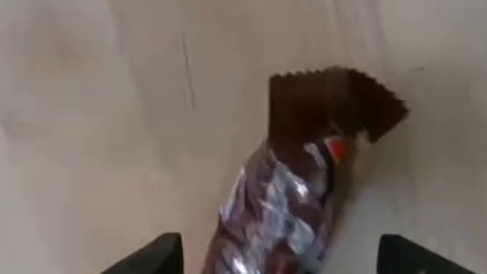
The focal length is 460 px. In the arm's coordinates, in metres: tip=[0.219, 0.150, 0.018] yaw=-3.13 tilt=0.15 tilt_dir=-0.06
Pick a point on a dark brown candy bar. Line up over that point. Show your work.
Dark brown candy bar: at (277, 239)
Where the gripper would land: (289, 244)
Error right in the image: about -0.003 m
Error up in the image: about 0.001 m
Image right, in the arm's axes = (cos(yaw), sin(yaw)) = (cos(-3.13), sin(-3.13)) = (-1.000, -0.012)
Image up, in the arm's axes = (-sin(yaw), cos(yaw)) = (0.012, -1.000)
Move = error right * image right + error up * image up = -0.003 * (-1.000, -0.012) + 0.001 * (0.012, -1.000) = (0.003, -0.001) m
Target = tip + move = (0.219, 0.150) + (0.003, -0.001) = (0.222, 0.149) m
Distance to move = sqrt(0.003^2 + (-0.001)^2) = 0.003 m
Lined up to begin with (within 0.02 m)? 0.003 < 0.02, so yes
